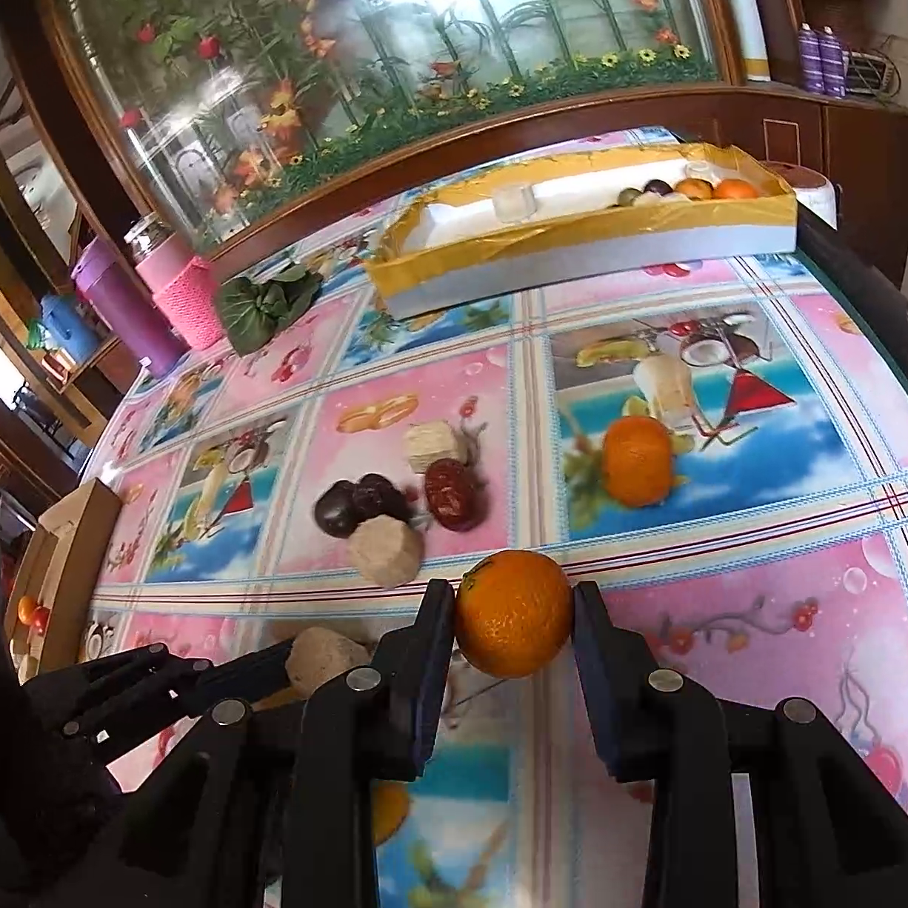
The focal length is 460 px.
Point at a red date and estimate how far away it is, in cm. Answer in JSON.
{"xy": [450, 495], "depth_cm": 17.5}
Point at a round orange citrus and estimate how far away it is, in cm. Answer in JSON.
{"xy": [512, 613], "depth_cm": 10.7}
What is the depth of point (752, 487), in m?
0.156
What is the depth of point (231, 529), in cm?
23.4
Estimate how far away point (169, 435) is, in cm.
34.5
